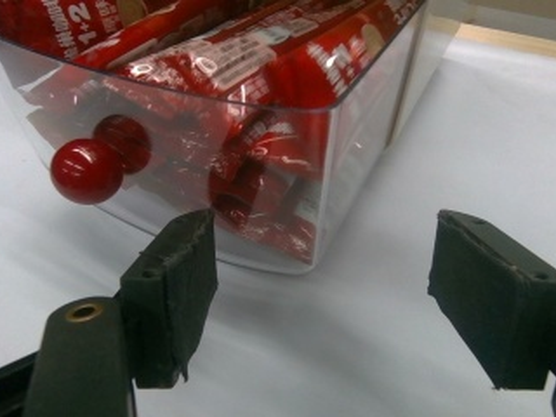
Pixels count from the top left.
[request] Compare the depth of the spot at [381, 226] and the spot at [483, 252]; which is closer to the camera?
[reply] the spot at [483, 252]
[request] distance camera the spot at [489, 115]
(Unit: centimeters)
[reply] about 22.2 centimeters
[request] Checking: how far is the spot at [106, 311] from my camera right now, in centimeters?
[reply] about 6.5 centimeters
[request] Which is at less depth: the spot at [200, 230] or the spot at [397, 158]?
[reply] the spot at [200, 230]
